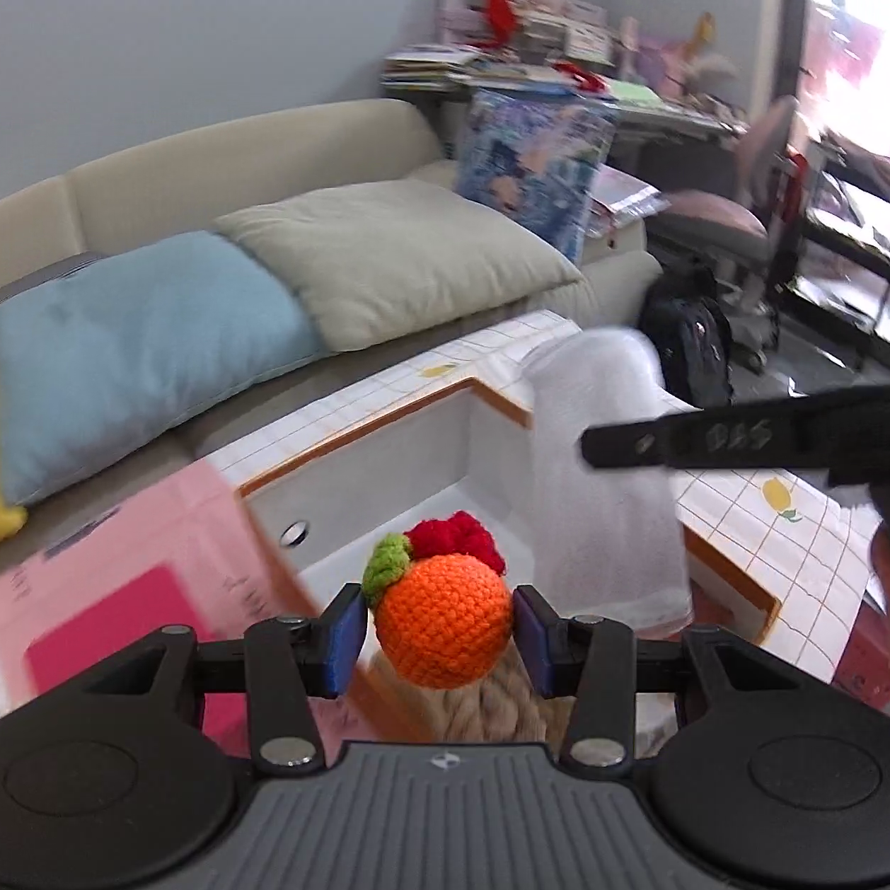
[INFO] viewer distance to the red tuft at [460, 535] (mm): 158
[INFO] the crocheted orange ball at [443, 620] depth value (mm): 132
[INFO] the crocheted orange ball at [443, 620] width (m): 0.04
